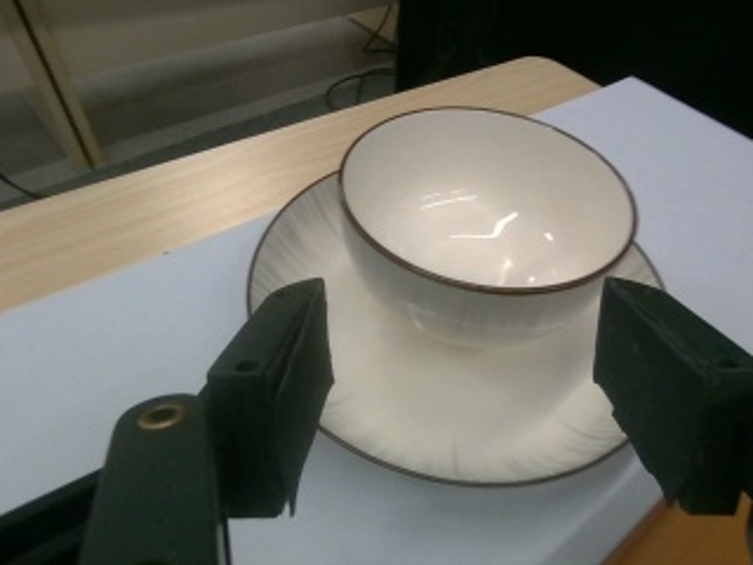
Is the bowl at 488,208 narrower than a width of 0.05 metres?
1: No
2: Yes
1
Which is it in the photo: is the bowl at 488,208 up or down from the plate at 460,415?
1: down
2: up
2
